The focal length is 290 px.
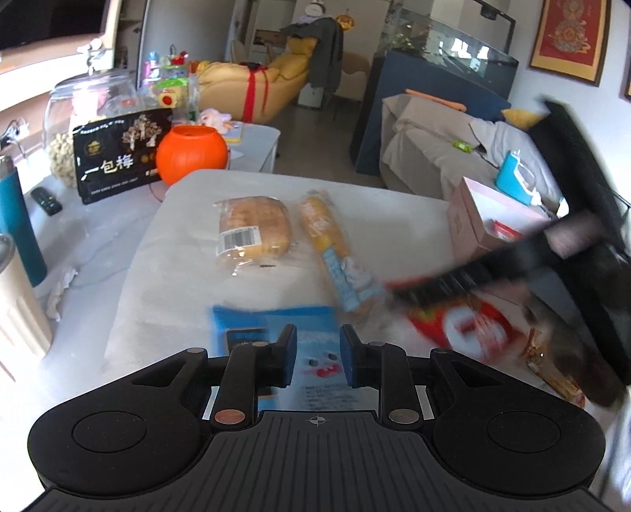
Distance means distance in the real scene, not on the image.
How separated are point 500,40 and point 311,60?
161.0cm

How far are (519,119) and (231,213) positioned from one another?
1.742m

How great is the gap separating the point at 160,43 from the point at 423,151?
3.037 m

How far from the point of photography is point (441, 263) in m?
0.322

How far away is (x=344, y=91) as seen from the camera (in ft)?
8.808

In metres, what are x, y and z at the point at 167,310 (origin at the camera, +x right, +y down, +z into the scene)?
(-0.109, 0.038, 0.195)

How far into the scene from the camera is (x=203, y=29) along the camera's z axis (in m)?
2.908

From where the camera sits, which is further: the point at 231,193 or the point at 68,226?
the point at 68,226

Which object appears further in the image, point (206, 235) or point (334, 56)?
point (334, 56)

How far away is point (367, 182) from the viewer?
1875 millimetres

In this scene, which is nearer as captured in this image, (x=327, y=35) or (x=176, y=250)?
(x=176, y=250)

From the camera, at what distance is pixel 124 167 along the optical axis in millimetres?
497

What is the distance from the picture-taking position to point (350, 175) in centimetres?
194.4

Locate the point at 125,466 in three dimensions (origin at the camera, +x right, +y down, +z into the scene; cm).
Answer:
(-3.7, 4.0, 3.7)

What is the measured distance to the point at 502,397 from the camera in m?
0.058

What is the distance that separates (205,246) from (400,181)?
4.581ft

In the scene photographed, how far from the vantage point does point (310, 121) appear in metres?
2.964
